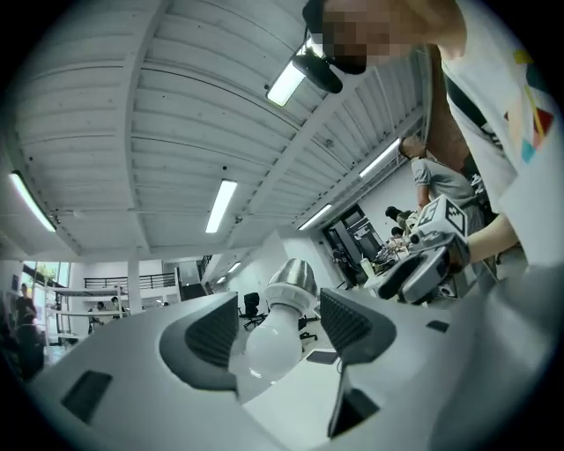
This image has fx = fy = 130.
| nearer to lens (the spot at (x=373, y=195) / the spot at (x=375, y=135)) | spot at (x=375, y=135) |
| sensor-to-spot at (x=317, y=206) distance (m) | 3.9 |
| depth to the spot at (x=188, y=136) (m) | 1.2 |
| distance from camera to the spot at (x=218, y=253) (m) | 3.5 |
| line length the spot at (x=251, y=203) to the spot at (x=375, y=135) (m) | 3.1 |
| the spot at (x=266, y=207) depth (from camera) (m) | 3.1 |
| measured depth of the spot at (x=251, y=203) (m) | 2.6 |
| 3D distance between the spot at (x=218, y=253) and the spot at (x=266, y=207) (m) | 1.9 |
